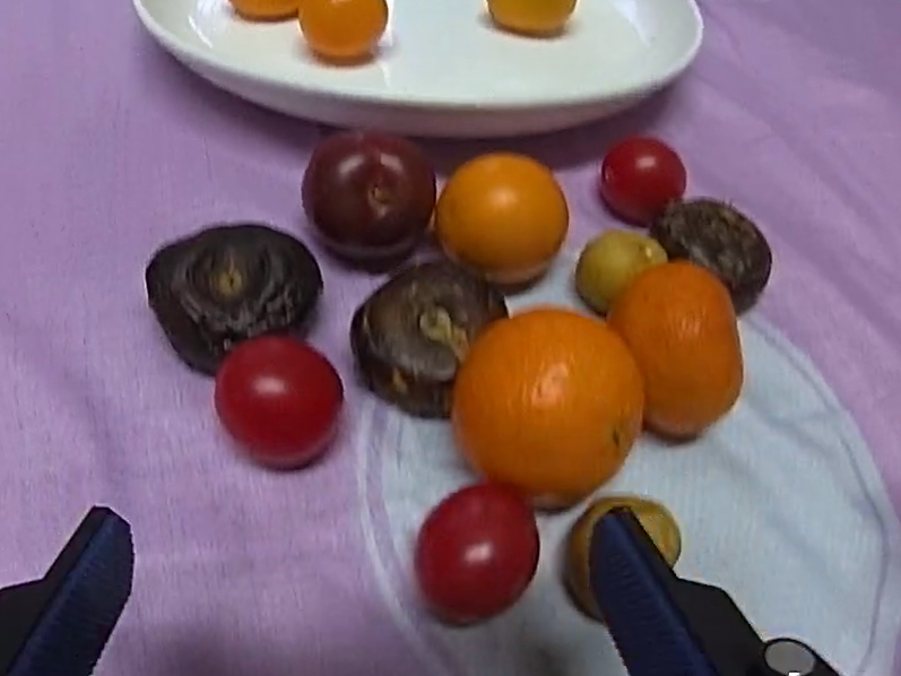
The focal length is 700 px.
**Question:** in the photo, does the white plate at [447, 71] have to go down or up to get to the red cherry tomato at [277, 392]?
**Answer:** down

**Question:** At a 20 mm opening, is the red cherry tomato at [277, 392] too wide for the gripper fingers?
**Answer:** yes

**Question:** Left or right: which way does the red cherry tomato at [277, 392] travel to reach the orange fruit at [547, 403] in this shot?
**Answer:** right

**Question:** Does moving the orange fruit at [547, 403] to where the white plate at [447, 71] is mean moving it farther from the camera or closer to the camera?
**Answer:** farther

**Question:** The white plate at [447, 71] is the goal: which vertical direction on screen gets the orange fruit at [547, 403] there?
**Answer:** up

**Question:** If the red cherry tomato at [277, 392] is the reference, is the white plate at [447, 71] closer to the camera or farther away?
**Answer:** farther

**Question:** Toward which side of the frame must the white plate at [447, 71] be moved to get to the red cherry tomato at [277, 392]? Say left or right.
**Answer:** left

